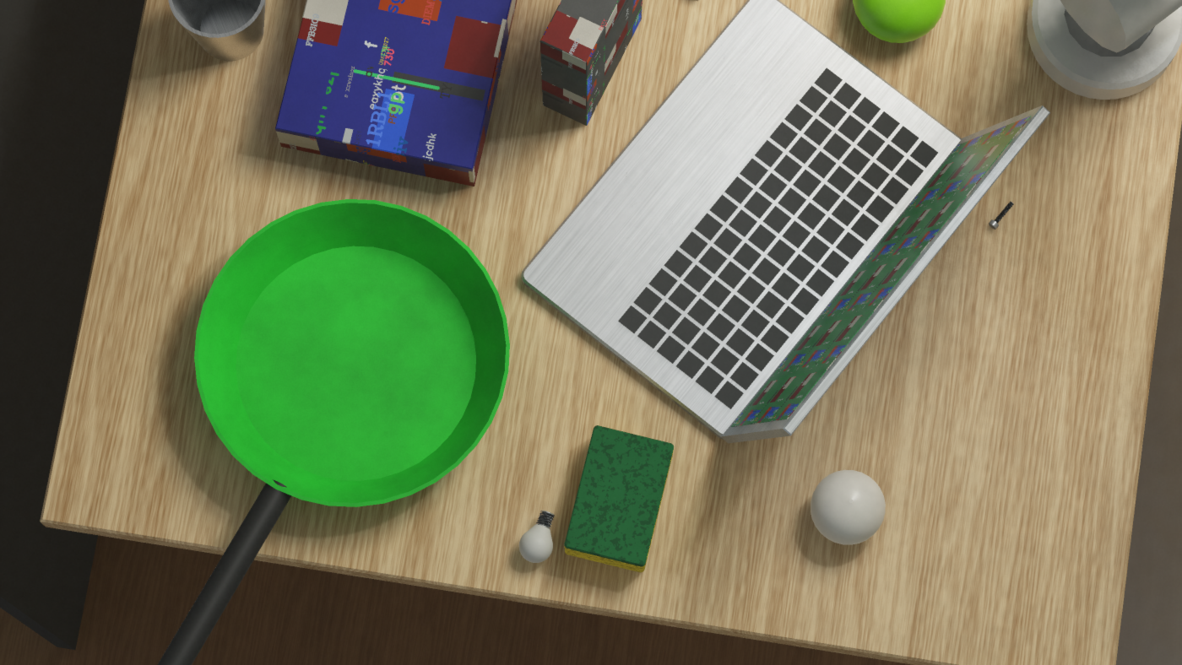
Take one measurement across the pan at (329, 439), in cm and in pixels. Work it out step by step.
True size: about 19.4 cm
Edge pixels: (213, 426), (467, 455)
Size in pixels = sqrt((467 - 213)^2 + (455 - 426)^2) = 256 px
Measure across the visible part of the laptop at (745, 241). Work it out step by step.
True size: about 30.6 cm
Edge pixels: (639, 375), (879, 76)
Size in pixels = sqrt((879 - 639)^2 + (375 - 76)^2) = 383 px
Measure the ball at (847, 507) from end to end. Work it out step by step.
True size: about 5.6 cm
Edge pixels: (810, 507), (885, 507)
Size in pixels = 885 - 810 = 75 px
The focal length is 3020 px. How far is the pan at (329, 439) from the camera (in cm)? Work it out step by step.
Distance from the camera = focal length * true size / size in pixels = 3020 * 19.4 / 256 = 228.9 cm
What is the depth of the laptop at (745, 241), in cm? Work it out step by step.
Distance from the camera = focal length * true size / size in pixels = 3020 * 30.6 / 383 = 241.3 cm
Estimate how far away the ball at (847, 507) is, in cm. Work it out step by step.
Distance from the camera = focal length * true size / size in pixels = 3020 * 5.6 / 75 = 225.5 cm
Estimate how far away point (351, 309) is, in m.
2.35
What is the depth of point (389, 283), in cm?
235.4
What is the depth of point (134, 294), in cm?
235.5
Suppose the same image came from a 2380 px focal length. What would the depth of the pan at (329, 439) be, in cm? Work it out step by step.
Distance from the camera = focal length * true size / size in pixels = 2380 * 19.4 / 256 = 180.4 cm
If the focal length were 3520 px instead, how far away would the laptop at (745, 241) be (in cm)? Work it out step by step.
Distance from the camera = focal length * true size / size in pixels = 3520 * 30.6 / 383 = 281.2 cm
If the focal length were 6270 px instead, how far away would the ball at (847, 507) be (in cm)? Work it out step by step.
Distance from the camera = focal length * true size / size in pixels = 6270 * 5.6 / 75 = 468.2 cm
